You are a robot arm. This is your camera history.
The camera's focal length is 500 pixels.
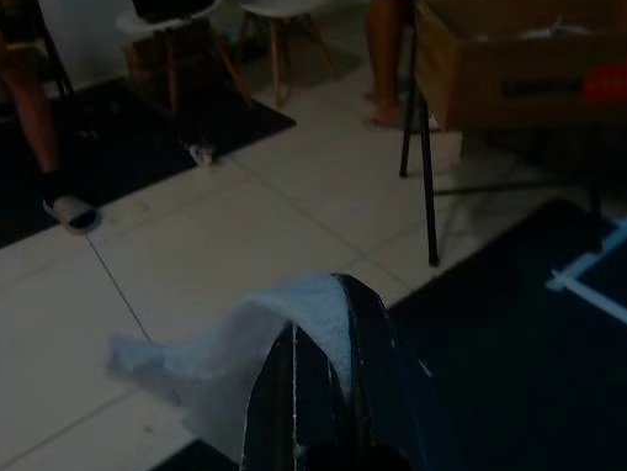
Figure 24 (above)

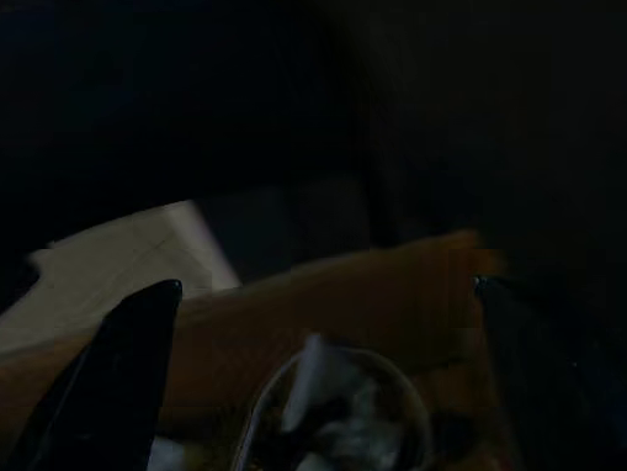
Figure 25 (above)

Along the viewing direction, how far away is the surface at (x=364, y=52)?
~36.2 centimetres
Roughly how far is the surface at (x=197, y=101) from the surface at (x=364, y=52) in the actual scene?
~12.5 centimetres
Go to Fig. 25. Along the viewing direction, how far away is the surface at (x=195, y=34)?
~33.2 centimetres
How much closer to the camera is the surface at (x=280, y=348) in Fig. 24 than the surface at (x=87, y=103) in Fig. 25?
25.7 centimetres
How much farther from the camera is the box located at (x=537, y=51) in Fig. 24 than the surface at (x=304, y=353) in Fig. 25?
52.7 centimetres
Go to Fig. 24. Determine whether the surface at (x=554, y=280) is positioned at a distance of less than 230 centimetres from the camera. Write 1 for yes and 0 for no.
1
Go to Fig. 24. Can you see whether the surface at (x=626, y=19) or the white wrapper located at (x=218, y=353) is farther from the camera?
the surface at (x=626, y=19)
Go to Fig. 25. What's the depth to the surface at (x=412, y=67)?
~34.5 centimetres
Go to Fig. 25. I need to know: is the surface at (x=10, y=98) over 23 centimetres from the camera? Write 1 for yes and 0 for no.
1
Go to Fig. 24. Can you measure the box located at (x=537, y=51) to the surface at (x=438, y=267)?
~53.2 centimetres
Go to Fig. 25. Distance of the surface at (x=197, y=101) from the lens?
~34.9 centimetres
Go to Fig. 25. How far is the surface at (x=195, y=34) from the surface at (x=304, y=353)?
~22.6 centimetres
